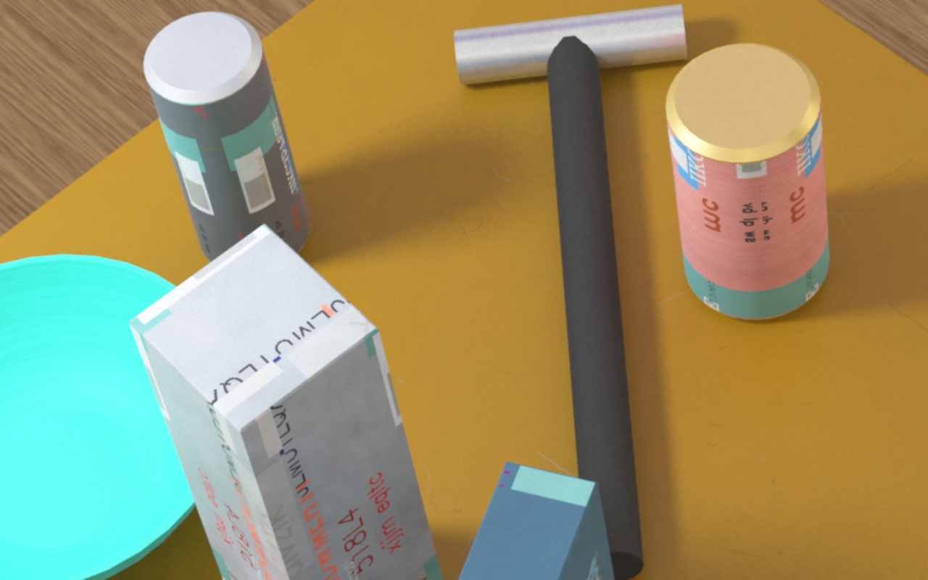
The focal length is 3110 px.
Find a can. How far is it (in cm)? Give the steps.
Location: (750, 180)
Edges: (676, 190), (824, 172)
Size in the image = √((824 - 676)² + (190 - 172)²) = 149 px
Actual size ≈ 6.5 cm
Distance = focal length × actual size / size in the image = 3110 × 6.5 / 149 = 135.7 cm
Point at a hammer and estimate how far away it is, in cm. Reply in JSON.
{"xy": [586, 224], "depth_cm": 141.8}
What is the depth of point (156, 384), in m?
1.202
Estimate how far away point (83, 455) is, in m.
1.404
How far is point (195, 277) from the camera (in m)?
1.183
